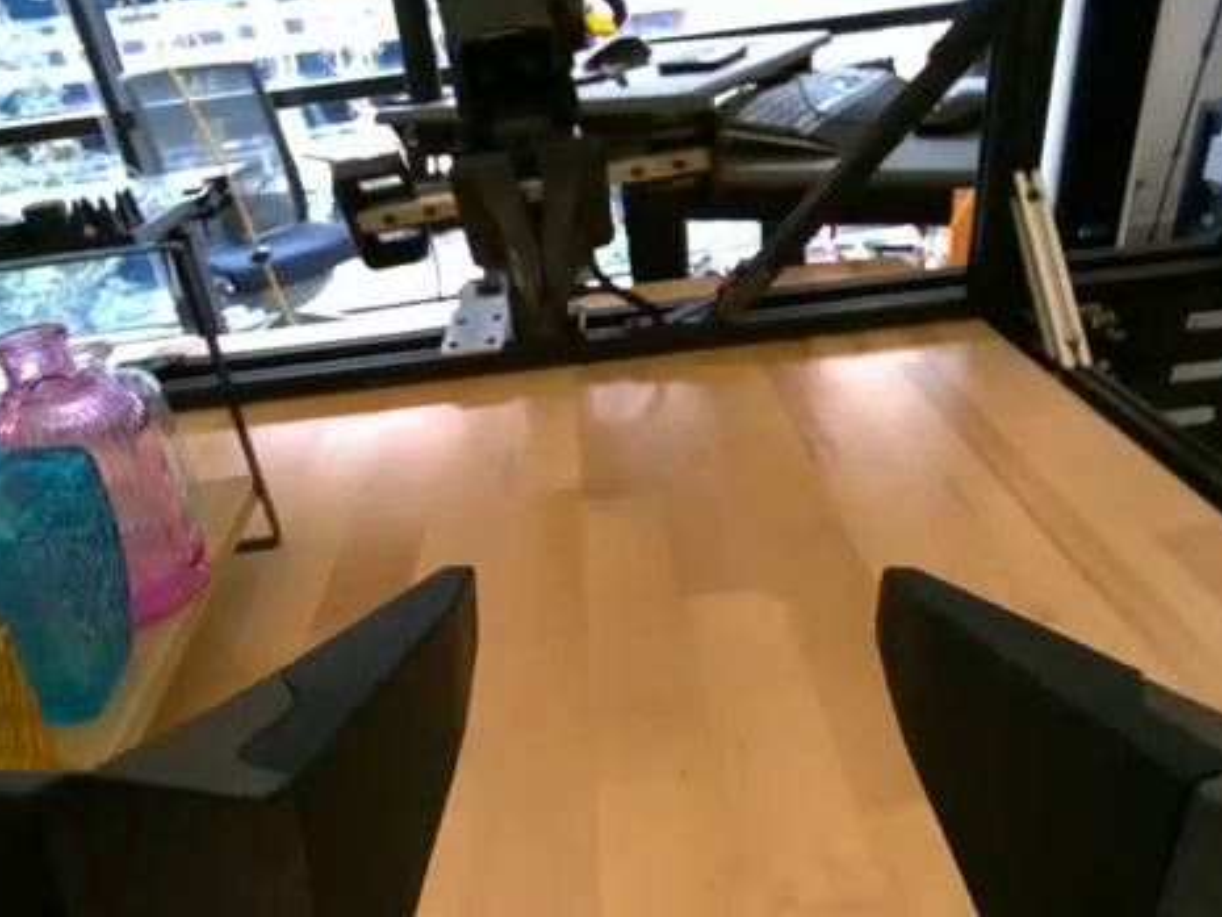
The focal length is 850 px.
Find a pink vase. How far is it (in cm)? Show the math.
Position in the image: (67, 405)
Endpoints: (5, 334), (198, 590)
Apparent size = √((198 − 5)² + (590 − 334)²) = 321 px
Actual size ≈ 13.2 cm
Depth = focal length × actual size / apparent size = 850 × 13.2 / 321 = 35.0 cm
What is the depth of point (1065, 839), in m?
0.070
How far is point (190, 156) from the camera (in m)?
2.924
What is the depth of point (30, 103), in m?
2.800
